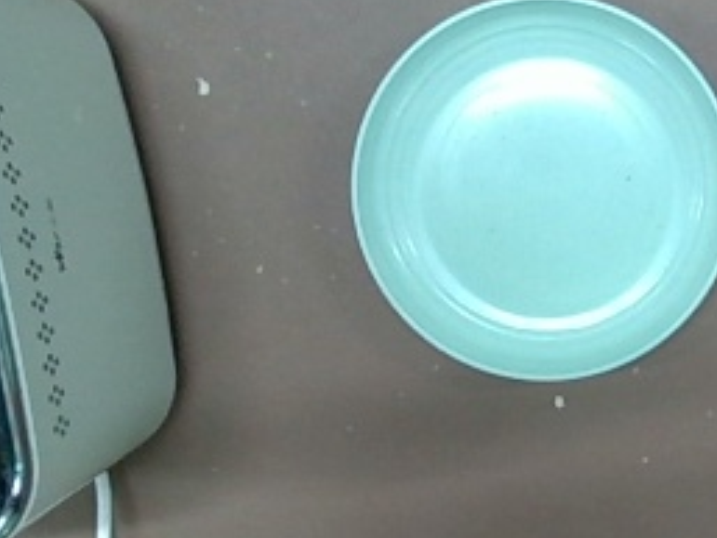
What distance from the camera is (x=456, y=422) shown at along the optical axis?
1.964 ft

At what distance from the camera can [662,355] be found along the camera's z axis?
22.50 inches

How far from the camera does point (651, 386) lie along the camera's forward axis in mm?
575

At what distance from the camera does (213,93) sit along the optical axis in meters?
0.599

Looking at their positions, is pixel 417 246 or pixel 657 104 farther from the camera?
pixel 417 246

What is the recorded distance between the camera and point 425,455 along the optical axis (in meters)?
0.604

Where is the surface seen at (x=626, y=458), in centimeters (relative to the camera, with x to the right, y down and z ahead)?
(14.7, 10.5, 58.3)

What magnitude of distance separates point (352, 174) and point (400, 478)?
172 mm

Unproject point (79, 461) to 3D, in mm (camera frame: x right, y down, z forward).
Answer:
(-119, 84, 503)

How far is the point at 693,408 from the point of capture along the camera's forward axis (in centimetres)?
57.2

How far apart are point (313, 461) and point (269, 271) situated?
108mm

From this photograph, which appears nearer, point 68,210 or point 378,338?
point 68,210

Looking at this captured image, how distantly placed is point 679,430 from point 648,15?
0.225 metres

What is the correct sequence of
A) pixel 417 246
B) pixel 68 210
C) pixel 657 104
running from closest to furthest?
1. pixel 68 210
2. pixel 657 104
3. pixel 417 246

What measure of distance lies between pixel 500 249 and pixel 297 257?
11.1cm

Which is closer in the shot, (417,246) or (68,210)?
(68,210)

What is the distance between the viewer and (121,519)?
643mm

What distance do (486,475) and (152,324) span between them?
0.639 ft

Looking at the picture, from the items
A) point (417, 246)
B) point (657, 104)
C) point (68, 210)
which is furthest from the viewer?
point (417, 246)

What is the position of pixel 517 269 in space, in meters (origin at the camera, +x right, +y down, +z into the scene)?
(0.085, 0.000, 0.574)

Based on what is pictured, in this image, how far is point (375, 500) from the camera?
0.613 m

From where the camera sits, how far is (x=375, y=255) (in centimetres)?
57.4

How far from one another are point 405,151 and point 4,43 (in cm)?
19.2
